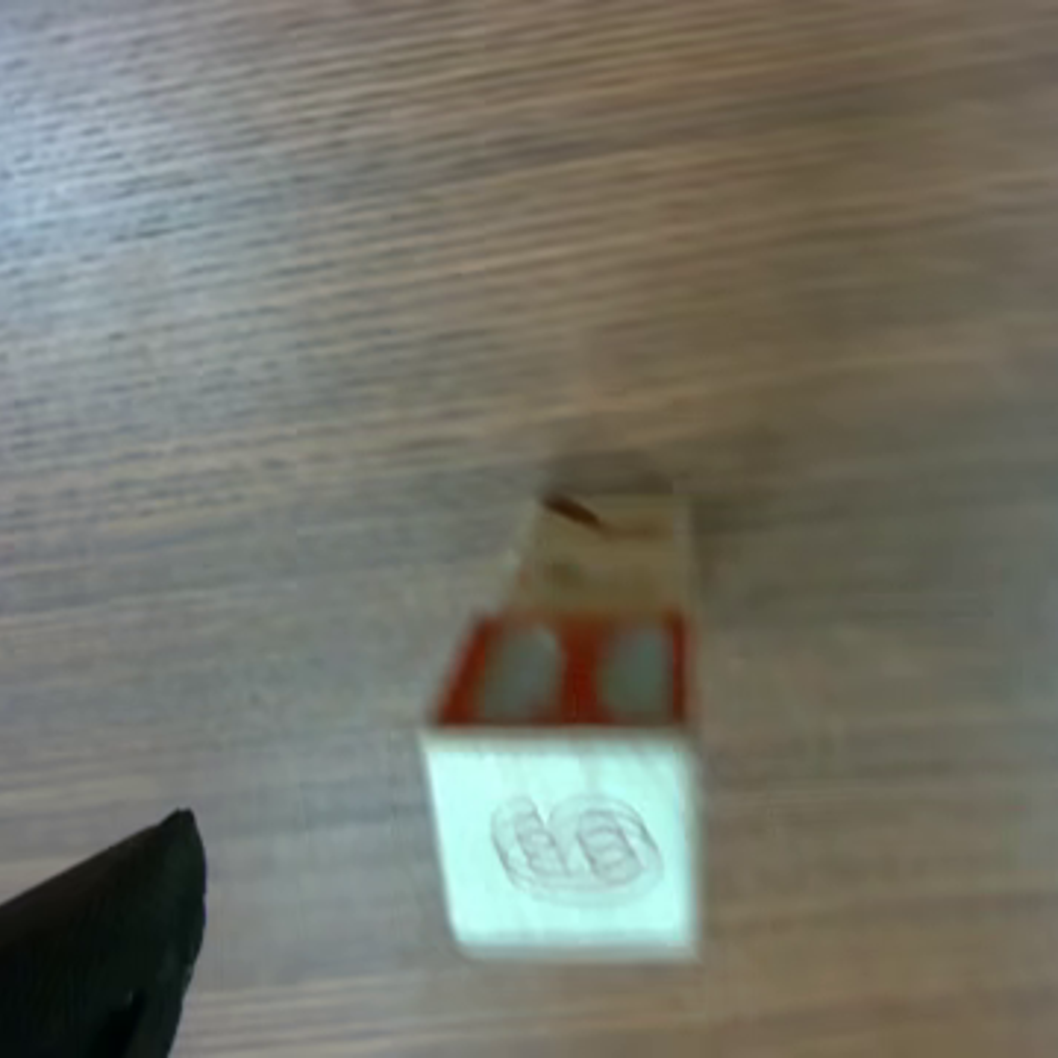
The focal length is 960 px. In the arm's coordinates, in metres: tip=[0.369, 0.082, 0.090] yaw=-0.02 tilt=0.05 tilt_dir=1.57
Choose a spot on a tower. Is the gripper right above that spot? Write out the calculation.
Tower: pixel (571, 747)
Going straight down, the gripper lands at: (663, 804)
Gap right in the image ≈ -0.010 m
Gap up in the image ≈ 0.008 m
Image right, in the arm's axes = (cos(yaw), sin(yaw)) = (cos(-0.02), sin(-0.02)) = (1.000, -0.020)
Image up, in the arm's axes = (-sin(yaw), cos(yaw)) = (0.020, 1.000)
Move = gap right × image right + gap up × image up = -0.010 × (1.000, -0.020) + 0.008 × (0.020, 1.000) = (-0.010, 0.008) m
Goal = tip + move = (0.369, 0.082) + (-0.010, 0.008) = (0.359, 0.090) m
Distance to move = √((-0.010)² + 0.008²) = 0.013 m
Lined up (within 0.02 m)? 0.013 < 0.02, so yes
